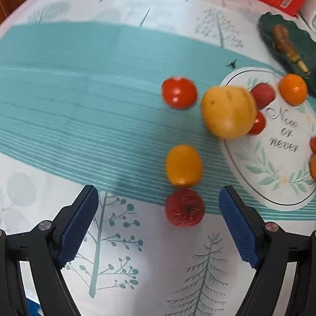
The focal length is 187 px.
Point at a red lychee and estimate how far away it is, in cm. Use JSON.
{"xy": [184, 207], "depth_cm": 13.4}
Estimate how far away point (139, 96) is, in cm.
19.6
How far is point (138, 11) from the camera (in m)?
0.26
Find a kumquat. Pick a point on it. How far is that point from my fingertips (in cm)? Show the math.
Where the fingertips would meet: pixel (156, 188), depth ≈ 13.1 cm
Kumquat: pixel (183, 166), depth ≈ 14.7 cm
Forward = object depth - fingertip depth = 14.7 - 13.1 = 1.6 cm
Right of the fingertips ≈ 2.2 cm
Down from the fingertips ≈ -1.4 cm
Distance = √(forward² + right² + down²) = √(1.6² + 2.2² + (-1.4)²) = 3.1 cm
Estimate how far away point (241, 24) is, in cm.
28.3
